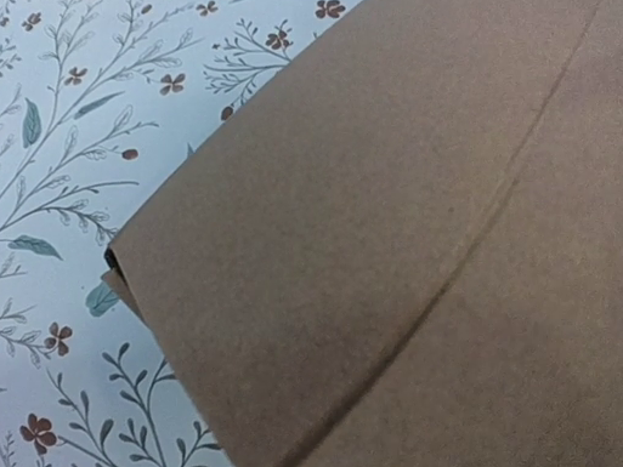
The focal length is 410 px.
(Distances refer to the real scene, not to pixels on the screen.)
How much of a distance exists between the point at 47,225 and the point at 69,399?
0.082 metres

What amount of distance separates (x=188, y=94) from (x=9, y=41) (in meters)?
0.154

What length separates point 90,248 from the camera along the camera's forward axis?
0.543ft

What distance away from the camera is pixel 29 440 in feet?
0.461

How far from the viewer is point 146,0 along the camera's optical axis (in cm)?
20.6

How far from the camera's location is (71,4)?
8.25 inches

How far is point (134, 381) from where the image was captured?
0.150 metres

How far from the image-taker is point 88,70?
193 mm

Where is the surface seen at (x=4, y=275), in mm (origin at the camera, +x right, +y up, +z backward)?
(-148, -22, -161)

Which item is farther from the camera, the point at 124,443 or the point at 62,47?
the point at 62,47

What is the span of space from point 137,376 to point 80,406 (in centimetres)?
3.2

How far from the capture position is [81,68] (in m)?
0.193

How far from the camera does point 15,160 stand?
0.585ft

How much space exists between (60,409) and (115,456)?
33 millimetres

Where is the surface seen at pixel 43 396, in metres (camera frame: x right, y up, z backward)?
(-0.117, -0.074, -0.147)

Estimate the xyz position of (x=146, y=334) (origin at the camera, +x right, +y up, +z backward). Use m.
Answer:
(-0.067, -0.041, -0.156)

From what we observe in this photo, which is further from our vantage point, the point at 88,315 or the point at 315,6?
the point at 315,6

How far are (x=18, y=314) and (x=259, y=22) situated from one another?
191 millimetres

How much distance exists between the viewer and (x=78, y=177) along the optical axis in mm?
175

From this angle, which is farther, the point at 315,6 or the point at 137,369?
the point at 315,6

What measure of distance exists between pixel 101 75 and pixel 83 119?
28mm
